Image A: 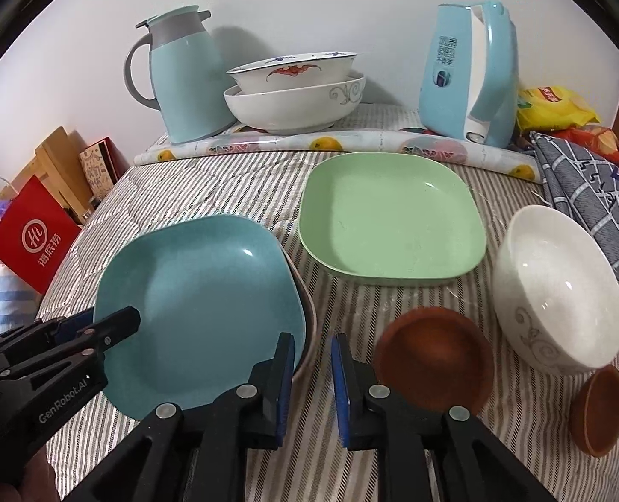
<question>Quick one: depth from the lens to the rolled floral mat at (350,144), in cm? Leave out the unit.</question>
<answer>28.1</answer>
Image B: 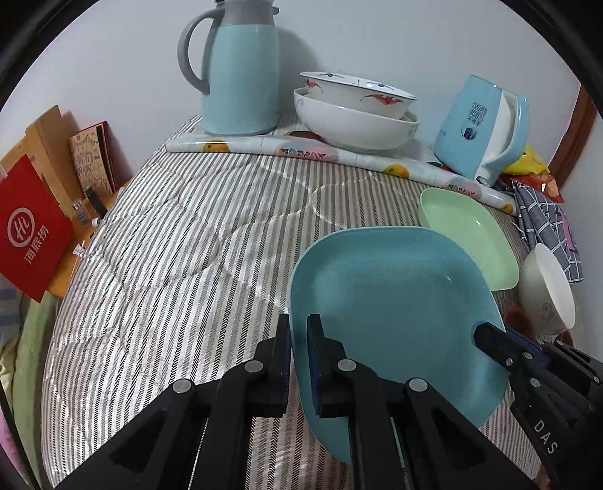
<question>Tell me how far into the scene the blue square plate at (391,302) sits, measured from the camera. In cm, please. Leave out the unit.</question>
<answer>15.1</answer>
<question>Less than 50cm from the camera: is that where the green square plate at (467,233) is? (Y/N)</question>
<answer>Y.</answer>
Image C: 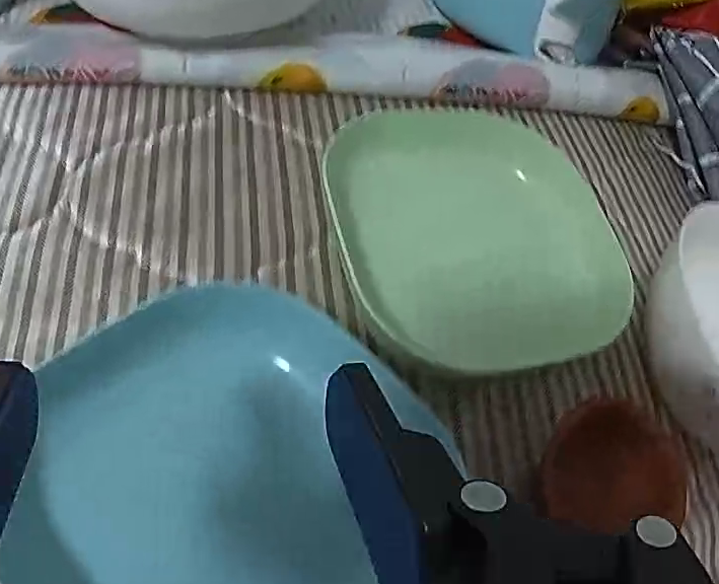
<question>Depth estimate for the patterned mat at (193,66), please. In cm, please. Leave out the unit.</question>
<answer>30.9</answer>
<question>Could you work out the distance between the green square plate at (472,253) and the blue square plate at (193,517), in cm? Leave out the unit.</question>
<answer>17.9</answer>
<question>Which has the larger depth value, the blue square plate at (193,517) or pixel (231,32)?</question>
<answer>pixel (231,32)</answer>
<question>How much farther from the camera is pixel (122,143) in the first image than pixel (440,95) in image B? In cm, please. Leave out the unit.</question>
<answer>24.5</answer>
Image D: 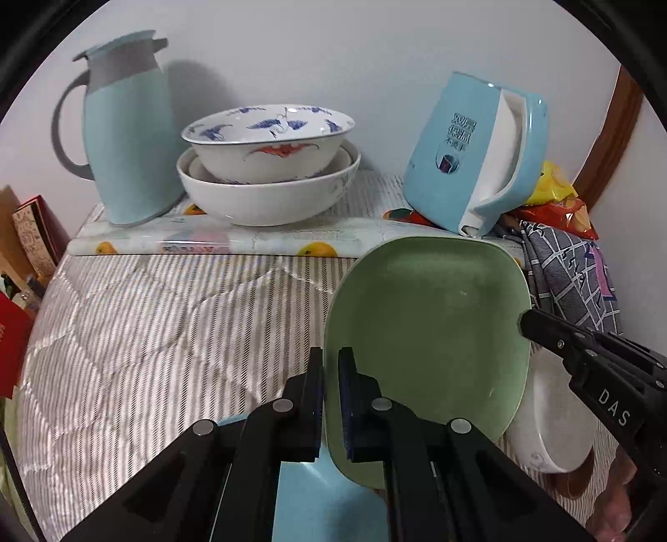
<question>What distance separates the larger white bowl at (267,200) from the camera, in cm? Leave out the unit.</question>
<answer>19.1</answer>
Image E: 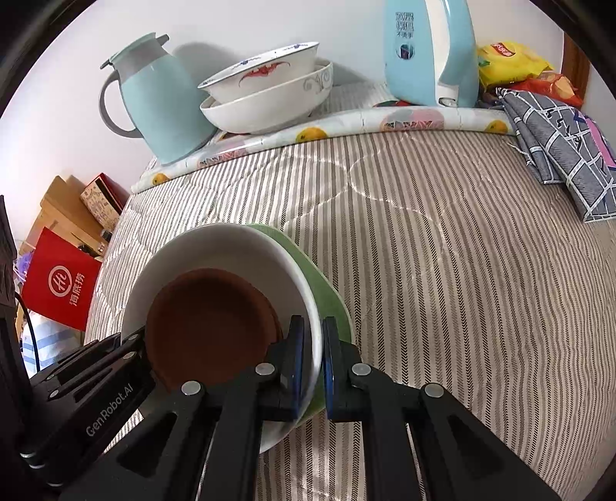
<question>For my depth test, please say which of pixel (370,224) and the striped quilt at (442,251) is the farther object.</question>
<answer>pixel (370,224)</answer>
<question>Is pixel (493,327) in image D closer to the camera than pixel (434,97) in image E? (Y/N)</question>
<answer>Y.</answer>
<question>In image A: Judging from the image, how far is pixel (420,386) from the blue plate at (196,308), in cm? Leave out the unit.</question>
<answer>15.6</answer>
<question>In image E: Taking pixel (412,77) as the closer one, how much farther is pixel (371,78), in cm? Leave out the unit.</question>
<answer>10.7</answer>
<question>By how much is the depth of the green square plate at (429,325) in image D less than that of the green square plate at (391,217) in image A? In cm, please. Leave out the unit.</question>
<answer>7.5</answer>
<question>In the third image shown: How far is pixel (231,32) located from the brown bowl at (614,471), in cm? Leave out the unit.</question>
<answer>28.5</answer>
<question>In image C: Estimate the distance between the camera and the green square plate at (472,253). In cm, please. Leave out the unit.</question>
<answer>30.4</answer>
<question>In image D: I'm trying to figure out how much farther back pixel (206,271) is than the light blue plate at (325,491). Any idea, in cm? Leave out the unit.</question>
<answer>10.1</answer>
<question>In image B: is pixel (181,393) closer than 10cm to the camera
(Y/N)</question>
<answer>Y.</answer>
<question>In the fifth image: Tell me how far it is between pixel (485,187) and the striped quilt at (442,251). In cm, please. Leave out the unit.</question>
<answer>9.9</answer>
